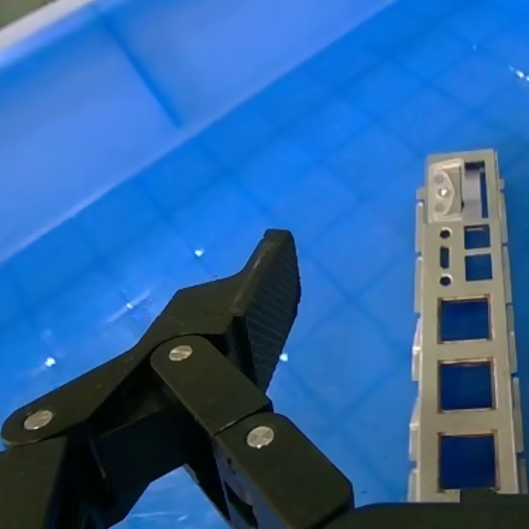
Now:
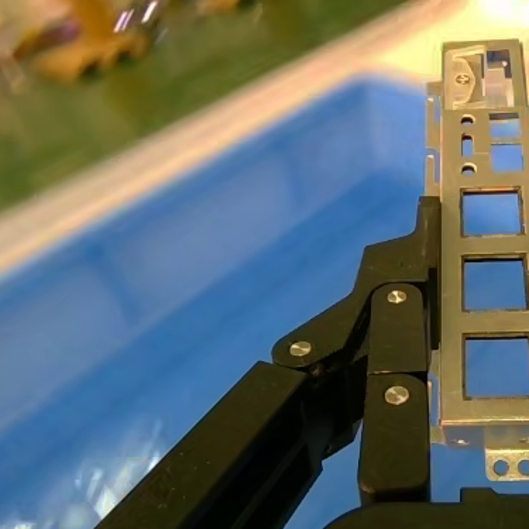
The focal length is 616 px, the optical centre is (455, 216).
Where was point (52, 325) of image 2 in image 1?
[78, 118]
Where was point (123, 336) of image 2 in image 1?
[166, 140]
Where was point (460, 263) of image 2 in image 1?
moved
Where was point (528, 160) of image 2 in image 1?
moved
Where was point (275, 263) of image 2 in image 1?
[343, 60]
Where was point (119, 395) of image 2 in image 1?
[161, 206]
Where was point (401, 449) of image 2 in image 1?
on the gripper
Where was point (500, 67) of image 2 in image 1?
moved
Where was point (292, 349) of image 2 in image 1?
on the gripper
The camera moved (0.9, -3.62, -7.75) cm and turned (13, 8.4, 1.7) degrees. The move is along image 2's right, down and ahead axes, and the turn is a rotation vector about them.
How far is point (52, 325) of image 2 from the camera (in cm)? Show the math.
Same point in image 1: (78, 118)
Lens distortion: small
Without the rotation = (78, 118) rotated by (-13, -8.4, -1.7) degrees = (-56, 270)
Disparity in x = -56 − 52 = -108 px
Pixels from centre = -56 − 455 = -511 px
Depth = (focal length × move right − pixels from centre × move ahead) / disparity = (616 × 0.9 − (-511) × (-7.75)) / (-108) = (554.4 − 3960.25) / (-108) = -3405.85 / (-108) = 31.5 cm
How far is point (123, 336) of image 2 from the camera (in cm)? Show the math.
Same point in image 1: (166, 140)
Lens distortion: small
Without the rotation = (166, 140) rotated by (-13, -8.4, -1.7) degrees = (47, 291)
Disparity in x = 47 − 123 = -76 px
Pixels from centre = 47 − 455 = -408 px
Depth = (focal length × move right − pixels from centre × move ahead) / disparity = (616 × 0.9 − (-408) × (-7.75)) / (-76) = (554.4 − 3162) / (-76) = -2607.6 / (-76) = 34.3 cm
